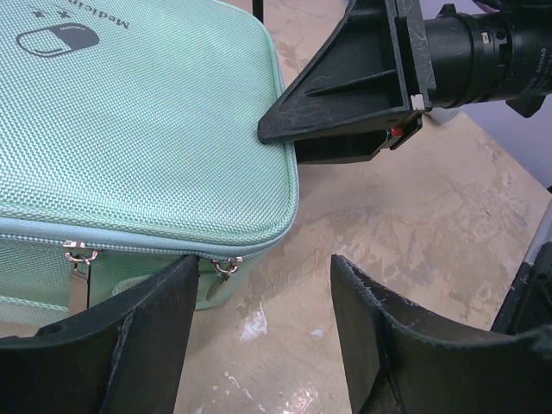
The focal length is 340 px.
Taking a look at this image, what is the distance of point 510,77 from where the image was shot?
0.679ft

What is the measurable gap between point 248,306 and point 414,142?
34.0 centimetres

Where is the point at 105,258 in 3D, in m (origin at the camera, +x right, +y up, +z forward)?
(-0.075, -0.021, 0.142)

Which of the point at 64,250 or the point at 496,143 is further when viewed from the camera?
the point at 496,143

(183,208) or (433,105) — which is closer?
(183,208)

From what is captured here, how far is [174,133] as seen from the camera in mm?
164

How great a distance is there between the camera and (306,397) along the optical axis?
21.2 cm

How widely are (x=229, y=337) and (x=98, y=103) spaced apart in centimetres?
15.3

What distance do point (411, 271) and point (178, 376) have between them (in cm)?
24.8

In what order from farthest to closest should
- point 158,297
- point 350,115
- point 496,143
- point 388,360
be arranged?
point 496,143 → point 350,115 → point 158,297 → point 388,360

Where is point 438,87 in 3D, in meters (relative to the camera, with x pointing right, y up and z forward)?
(0.097, 0.076, 0.206)

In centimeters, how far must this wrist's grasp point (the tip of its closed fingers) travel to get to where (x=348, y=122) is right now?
8.9

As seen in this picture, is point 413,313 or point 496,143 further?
point 496,143

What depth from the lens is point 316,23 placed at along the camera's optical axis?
21.44 inches

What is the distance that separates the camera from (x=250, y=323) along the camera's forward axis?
0.735 feet

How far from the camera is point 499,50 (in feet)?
0.664

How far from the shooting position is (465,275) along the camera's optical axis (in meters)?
0.341

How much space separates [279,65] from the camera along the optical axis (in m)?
0.242

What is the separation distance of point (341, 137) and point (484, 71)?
96 millimetres

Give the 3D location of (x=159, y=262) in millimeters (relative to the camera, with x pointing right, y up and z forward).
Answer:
(-55, -24, 152)

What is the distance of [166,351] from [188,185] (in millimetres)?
72

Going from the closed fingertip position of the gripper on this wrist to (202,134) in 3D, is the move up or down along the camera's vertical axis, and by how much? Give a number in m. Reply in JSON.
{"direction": "up", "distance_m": 0.063}

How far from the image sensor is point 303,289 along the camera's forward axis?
255 mm

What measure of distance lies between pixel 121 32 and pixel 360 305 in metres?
0.193

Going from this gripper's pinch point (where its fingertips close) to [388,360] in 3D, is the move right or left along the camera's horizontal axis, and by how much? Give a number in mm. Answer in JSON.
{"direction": "right", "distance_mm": 32}

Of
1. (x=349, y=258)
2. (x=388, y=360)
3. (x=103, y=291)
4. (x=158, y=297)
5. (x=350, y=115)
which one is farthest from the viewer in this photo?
(x=349, y=258)

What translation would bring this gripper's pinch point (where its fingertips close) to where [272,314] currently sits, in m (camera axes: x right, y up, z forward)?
(0.002, -0.048, 0.086)
